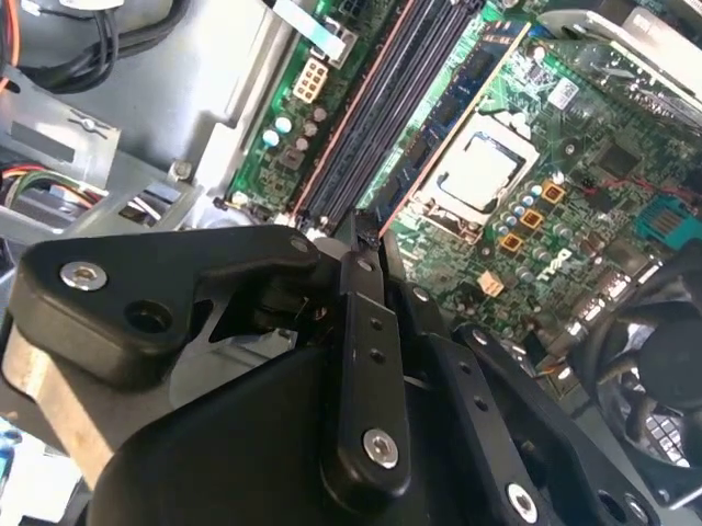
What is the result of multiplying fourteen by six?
Eighty-four
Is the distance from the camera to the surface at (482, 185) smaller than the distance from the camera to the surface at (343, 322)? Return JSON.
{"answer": false}
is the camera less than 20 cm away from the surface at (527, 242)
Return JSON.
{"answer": false}
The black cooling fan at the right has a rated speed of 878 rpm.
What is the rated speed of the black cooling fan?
The rated speed of the fan is 878 rpm.
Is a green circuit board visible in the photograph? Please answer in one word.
Yes
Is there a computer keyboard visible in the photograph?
No, there is not.
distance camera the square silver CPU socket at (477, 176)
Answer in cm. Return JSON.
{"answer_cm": 24.6}
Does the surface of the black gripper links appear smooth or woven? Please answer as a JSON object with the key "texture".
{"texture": "smooth"}
